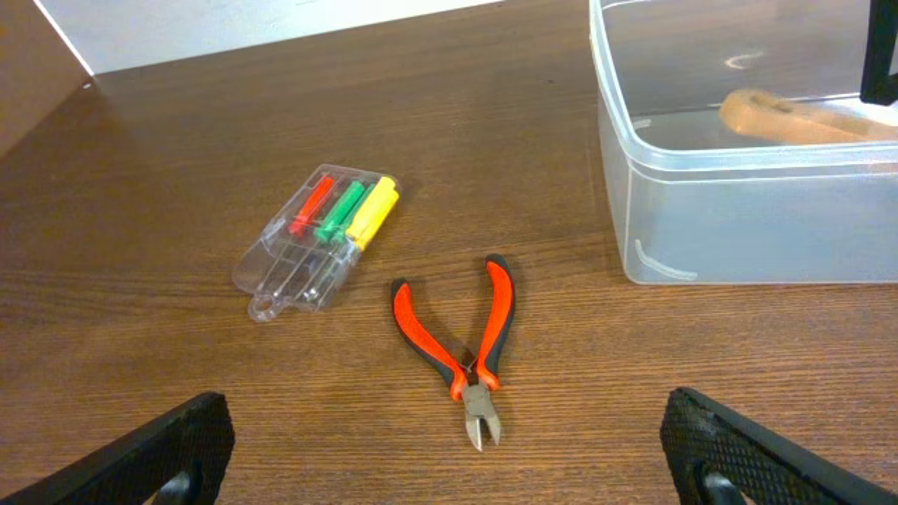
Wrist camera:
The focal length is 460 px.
- to reach the container at <744, 209> the gripper should move how much each direction in its frame
- 12.0 cm to the right, 0.7 cm up, 10.3 cm forward
- Which way to the handle at <416, 335> from the tool tip, left or right?
- left
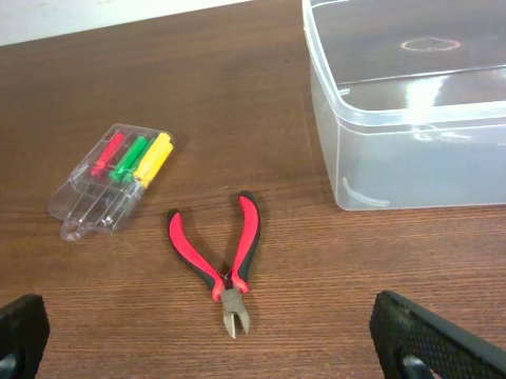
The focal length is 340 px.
- to reach the container at <429, 67> the gripper should move how much each direction in its frame
- 20.8 cm to the right, 3.5 cm up, 27.2 cm forward
- Which way to the handle at <186, 252> from the tool tip, left or right?
- left
